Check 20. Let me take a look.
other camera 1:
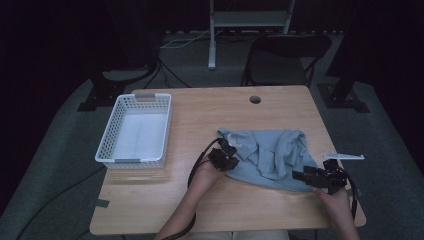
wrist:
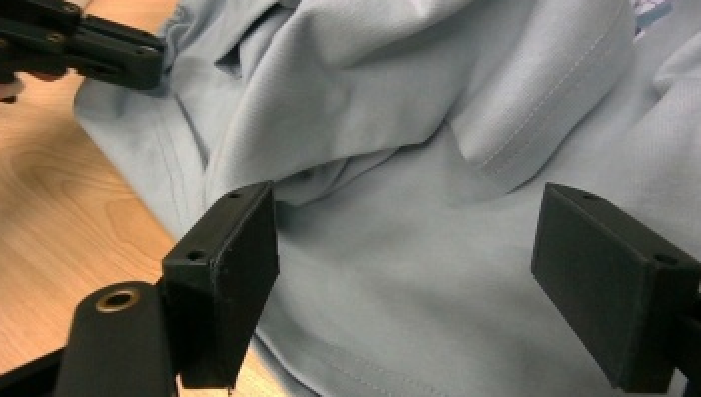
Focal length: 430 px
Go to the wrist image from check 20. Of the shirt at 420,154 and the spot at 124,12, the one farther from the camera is the spot at 124,12.
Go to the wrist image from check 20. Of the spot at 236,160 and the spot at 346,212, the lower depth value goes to the spot at 236,160.
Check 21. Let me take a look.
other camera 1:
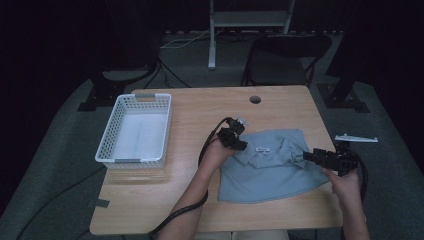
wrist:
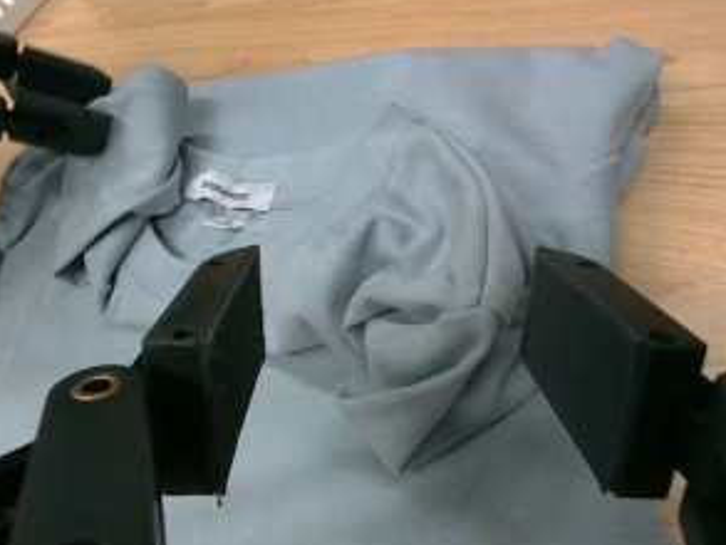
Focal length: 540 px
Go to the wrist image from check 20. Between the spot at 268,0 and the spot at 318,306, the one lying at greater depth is the spot at 268,0.
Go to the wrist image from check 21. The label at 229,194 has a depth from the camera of 23.9 centimeters.
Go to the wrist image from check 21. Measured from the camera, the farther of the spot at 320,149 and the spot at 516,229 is the spot at 320,149.
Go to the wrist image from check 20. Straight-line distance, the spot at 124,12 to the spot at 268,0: 22.6 centimeters.
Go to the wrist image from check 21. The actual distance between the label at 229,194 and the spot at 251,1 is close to 16.7 centimeters.
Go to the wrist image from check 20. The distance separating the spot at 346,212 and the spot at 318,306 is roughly 3.8 centimeters.
